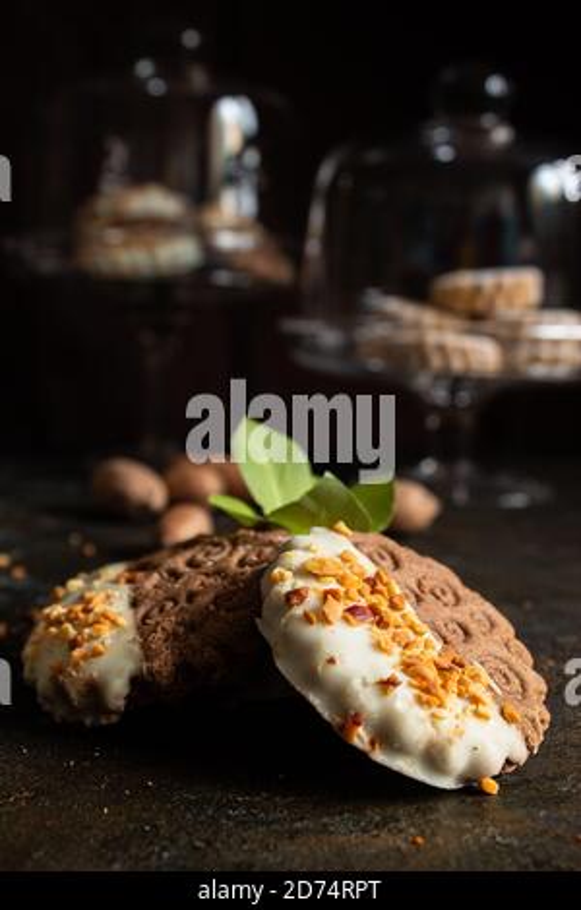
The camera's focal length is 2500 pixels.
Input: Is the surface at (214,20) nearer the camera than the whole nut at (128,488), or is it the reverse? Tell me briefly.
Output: It looks like the whole nut at (128,488) is nearer.
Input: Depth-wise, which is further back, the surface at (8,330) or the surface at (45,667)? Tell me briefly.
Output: The surface at (8,330) is the more distant one.
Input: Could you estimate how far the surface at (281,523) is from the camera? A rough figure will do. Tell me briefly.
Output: I'd say 60 cm.
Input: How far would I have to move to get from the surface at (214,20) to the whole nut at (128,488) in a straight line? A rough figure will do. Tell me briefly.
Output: Around 23 cm, point to point.
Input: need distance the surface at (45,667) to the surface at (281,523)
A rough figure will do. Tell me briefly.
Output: 7 cm
